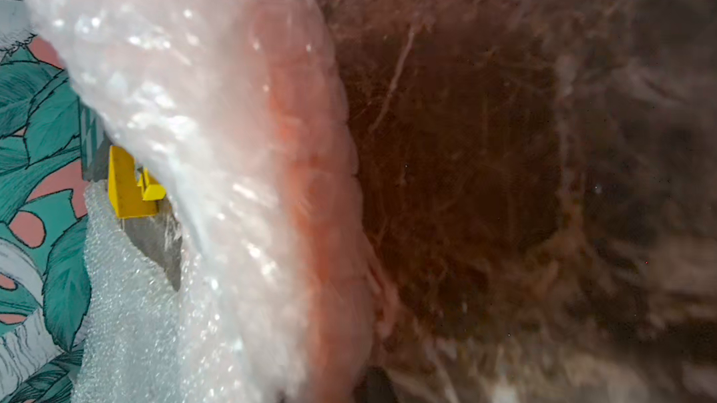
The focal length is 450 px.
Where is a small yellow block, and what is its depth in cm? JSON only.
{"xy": [131, 203], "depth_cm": 34.8}
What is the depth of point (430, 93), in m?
0.126
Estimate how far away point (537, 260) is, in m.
0.101
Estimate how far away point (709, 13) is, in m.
0.076
